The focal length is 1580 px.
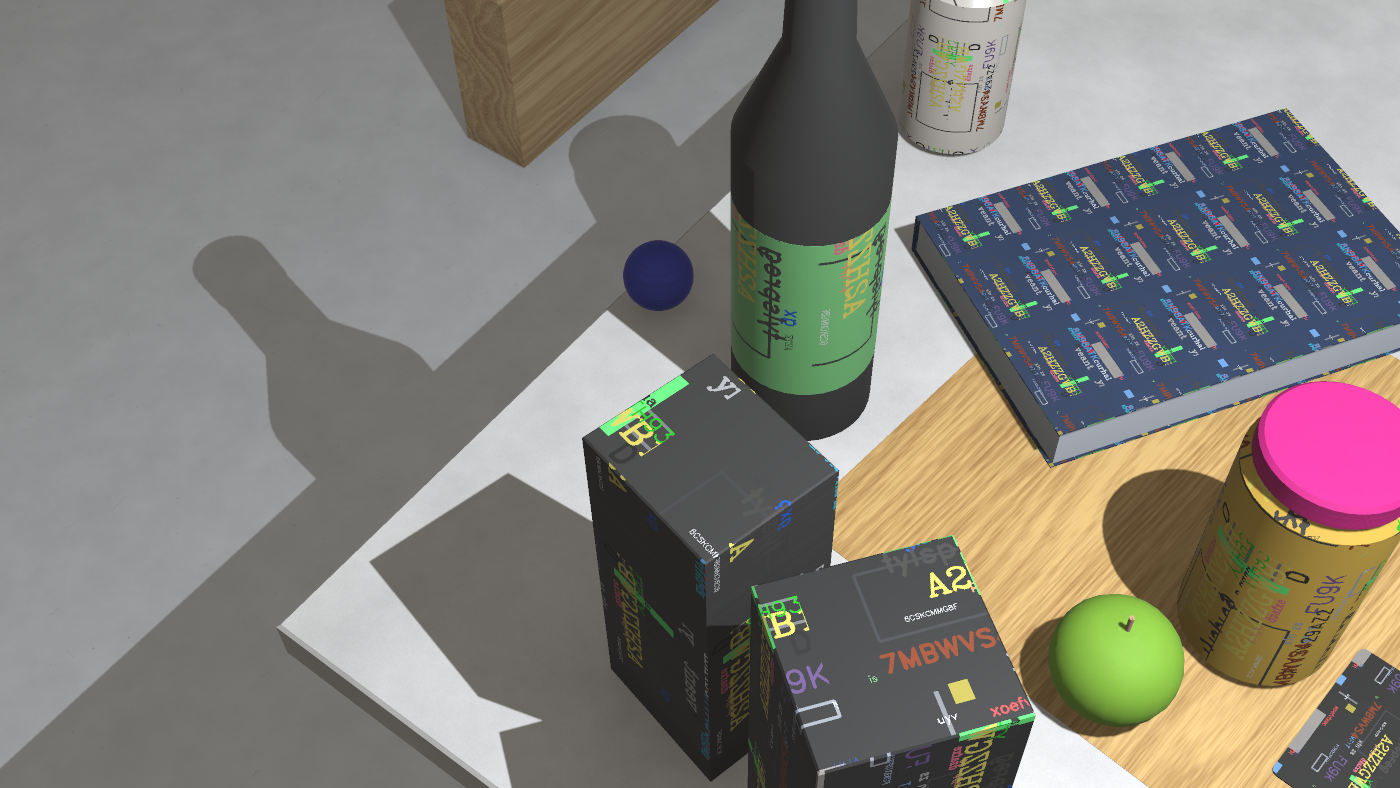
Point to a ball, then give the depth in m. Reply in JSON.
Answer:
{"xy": [658, 275], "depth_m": 0.868}

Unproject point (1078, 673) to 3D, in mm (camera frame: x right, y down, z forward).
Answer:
(169, 125, 705)

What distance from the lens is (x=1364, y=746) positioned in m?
0.726

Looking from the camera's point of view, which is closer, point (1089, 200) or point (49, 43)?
point (1089, 200)

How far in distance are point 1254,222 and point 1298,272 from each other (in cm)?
4.2

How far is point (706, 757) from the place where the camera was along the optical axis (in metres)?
0.705

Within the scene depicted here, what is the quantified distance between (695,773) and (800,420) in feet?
0.647

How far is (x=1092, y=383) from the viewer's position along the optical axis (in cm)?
82.4

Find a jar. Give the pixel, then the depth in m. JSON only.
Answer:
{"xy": [1295, 534], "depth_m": 0.650}

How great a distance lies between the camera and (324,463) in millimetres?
1699

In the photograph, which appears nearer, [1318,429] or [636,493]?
[636,493]

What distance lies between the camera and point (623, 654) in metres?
0.726

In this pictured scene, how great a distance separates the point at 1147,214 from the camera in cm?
89.8

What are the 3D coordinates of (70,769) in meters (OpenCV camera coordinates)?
(-0.591, 0.353, 1.484)

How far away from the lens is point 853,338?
78.5cm

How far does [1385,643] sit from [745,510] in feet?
1.196

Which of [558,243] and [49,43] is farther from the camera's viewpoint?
[49,43]

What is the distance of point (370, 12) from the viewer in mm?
2169

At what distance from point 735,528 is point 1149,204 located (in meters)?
0.432
